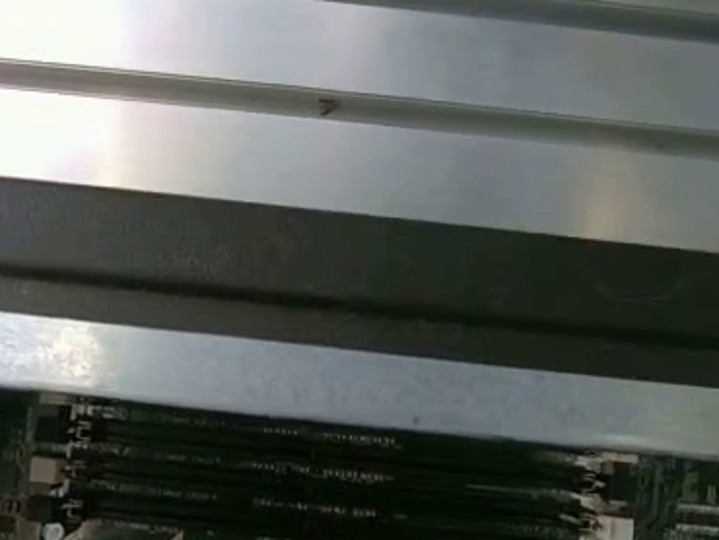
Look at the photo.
Is the point at (x=317, y=183) in excess of 400 mm from the lens?
no

Which of the two, the point at (x=535, y=294) or the point at (x=286, y=447), is further from the camera?
the point at (x=286, y=447)

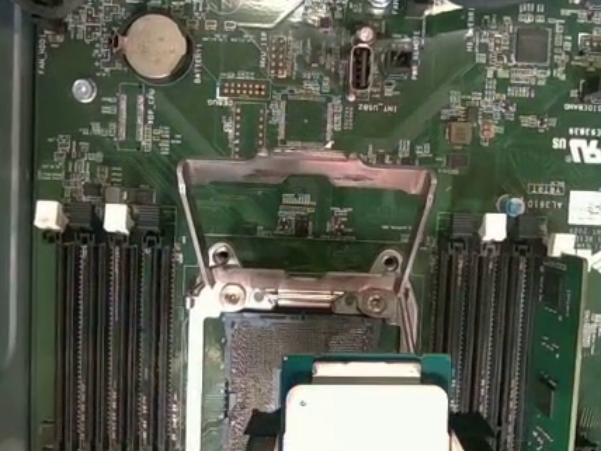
Is the open socket near (x=253, y=377) in excess of 100 mm from the lens?
yes

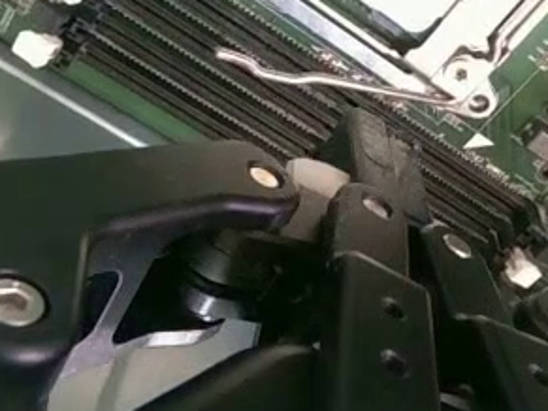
Is the black socket near (x=174, y=16) in excess of 400 mm from the lens?
no

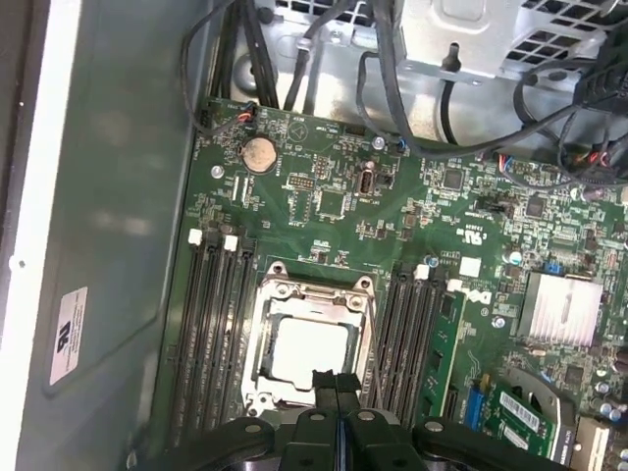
Is the green motherboard near (x=334, y=196) in excess of 120 mm from the lens?
yes

